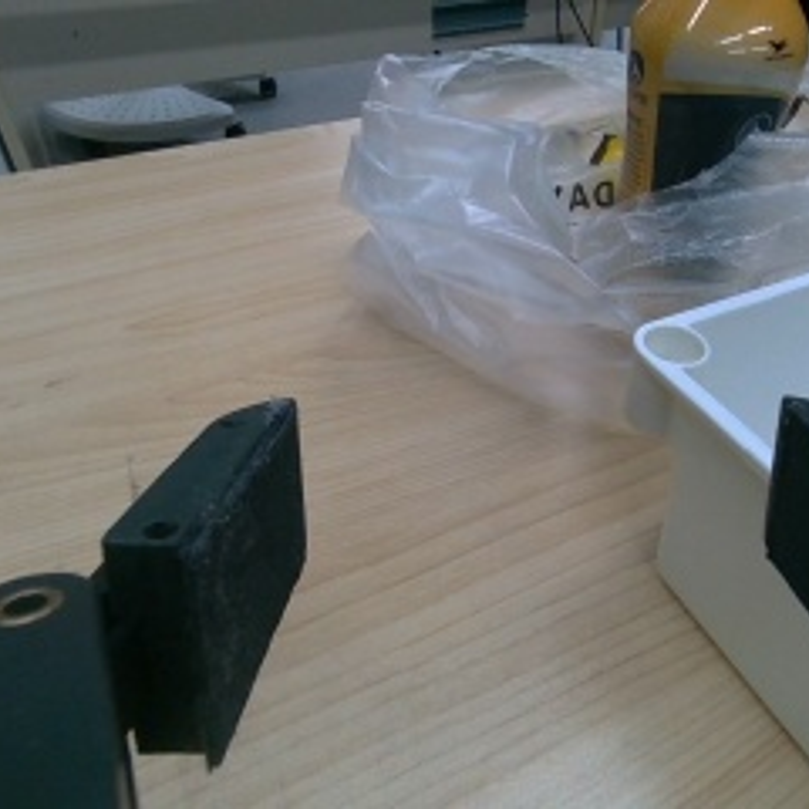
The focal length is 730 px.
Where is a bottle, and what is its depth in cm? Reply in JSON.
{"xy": [716, 48], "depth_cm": 22.4}
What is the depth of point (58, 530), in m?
0.237
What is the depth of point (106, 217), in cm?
38.6
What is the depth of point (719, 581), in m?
0.194
